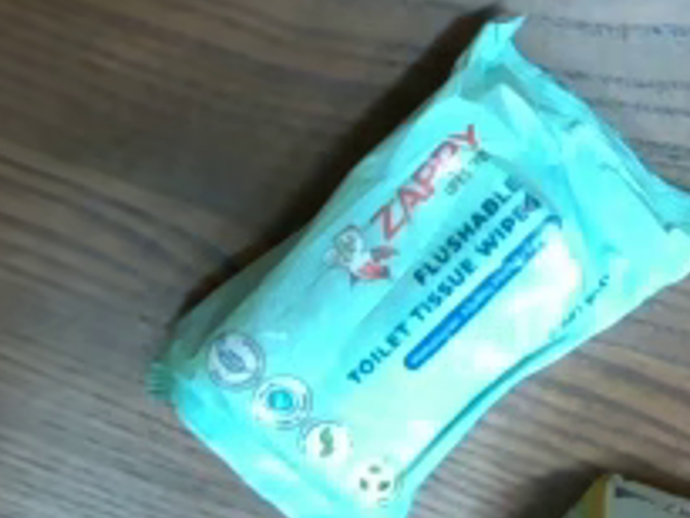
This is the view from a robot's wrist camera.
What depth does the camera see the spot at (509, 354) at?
26.2 centimeters
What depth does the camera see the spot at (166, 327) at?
29.2 centimeters
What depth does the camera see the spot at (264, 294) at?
26.1 centimeters
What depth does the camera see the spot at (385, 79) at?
27.0 centimeters
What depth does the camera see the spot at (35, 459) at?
30.5 centimeters
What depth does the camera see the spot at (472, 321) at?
25.9 centimeters
